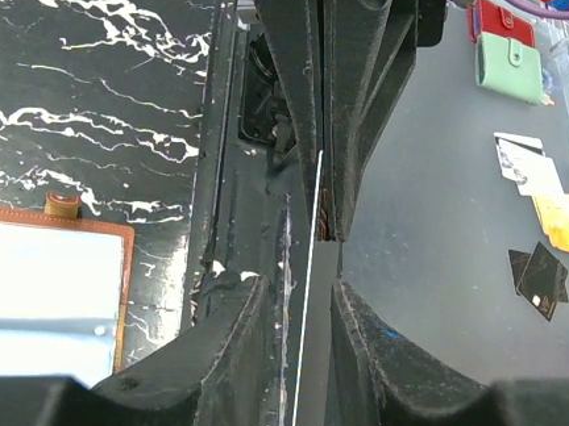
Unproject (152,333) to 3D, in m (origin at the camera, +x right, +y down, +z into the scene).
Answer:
(-0.095, 0.087, 0.372)

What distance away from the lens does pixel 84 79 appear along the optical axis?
0.43m

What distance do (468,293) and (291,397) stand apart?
227mm

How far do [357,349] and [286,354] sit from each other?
12.97 inches

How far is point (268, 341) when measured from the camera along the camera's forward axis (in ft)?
1.35

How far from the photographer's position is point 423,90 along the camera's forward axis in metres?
0.61

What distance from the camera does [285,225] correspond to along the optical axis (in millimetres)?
458

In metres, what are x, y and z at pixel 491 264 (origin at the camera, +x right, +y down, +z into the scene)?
(0.225, 0.056, 0.548)

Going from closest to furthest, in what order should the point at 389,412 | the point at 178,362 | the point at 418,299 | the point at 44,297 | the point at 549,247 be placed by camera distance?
the point at 389,412, the point at 178,362, the point at 44,297, the point at 418,299, the point at 549,247

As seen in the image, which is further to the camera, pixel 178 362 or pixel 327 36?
pixel 327 36

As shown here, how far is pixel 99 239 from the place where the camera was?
369 mm

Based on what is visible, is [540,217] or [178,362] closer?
[178,362]

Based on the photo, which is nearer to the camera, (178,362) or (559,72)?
(178,362)

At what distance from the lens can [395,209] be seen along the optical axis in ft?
1.70

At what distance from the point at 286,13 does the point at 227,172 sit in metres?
0.32

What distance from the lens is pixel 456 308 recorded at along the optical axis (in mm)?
503

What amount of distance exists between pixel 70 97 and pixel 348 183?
1.075 ft

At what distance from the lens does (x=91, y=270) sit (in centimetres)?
35.9

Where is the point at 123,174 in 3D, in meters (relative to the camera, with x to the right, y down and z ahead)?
(-0.127, -0.030, 0.411)

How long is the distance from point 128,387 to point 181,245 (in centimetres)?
34.3

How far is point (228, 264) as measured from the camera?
0.42 metres

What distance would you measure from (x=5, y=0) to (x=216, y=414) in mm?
465

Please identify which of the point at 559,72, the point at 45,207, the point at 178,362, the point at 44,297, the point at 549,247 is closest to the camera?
the point at 178,362
